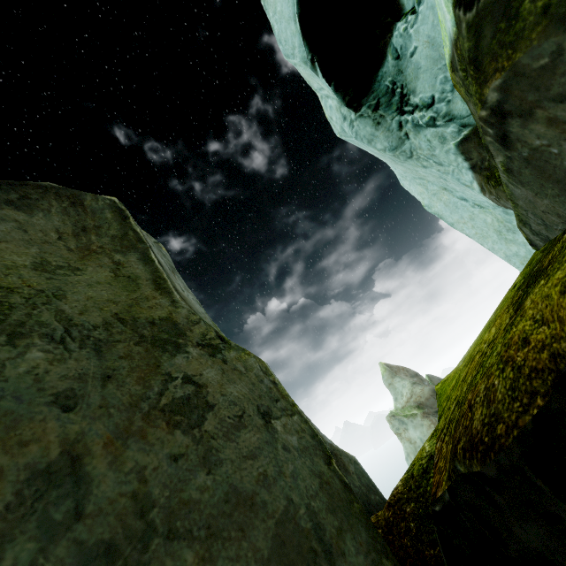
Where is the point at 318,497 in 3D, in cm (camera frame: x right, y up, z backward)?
(11, -66, -88)

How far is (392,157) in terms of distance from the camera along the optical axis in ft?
8.29

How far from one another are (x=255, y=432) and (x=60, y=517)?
0.52m

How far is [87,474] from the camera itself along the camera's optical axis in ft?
2.13

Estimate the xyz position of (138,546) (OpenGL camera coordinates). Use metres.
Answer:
(-0.31, -0.56, -0.60)

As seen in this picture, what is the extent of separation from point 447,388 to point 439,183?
2159 millimetres

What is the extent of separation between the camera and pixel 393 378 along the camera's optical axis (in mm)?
45031

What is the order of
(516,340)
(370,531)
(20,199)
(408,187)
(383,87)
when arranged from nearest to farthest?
(516,340) → (370,531) → (20,199) → (383,87) → (408,187)

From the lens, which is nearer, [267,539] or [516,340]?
[267,539]

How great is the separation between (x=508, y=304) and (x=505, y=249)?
79.8 inches

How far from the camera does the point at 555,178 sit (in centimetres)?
79

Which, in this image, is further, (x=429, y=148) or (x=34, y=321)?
(x=429, y=148)

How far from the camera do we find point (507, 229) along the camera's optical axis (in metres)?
2.58

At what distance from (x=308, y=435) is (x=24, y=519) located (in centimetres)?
81

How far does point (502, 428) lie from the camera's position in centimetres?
67

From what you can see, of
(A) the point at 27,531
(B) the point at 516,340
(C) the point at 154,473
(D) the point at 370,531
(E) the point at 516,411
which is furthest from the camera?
(D) the point at 370,531

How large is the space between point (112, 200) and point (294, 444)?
70.0 inches

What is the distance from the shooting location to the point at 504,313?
1182 mm

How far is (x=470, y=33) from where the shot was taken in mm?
730

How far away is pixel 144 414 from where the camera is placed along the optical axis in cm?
82

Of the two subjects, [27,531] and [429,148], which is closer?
[27,531]

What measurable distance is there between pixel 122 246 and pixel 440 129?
2.21 m

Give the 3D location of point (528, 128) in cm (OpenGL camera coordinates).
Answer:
(61, 38, -70)
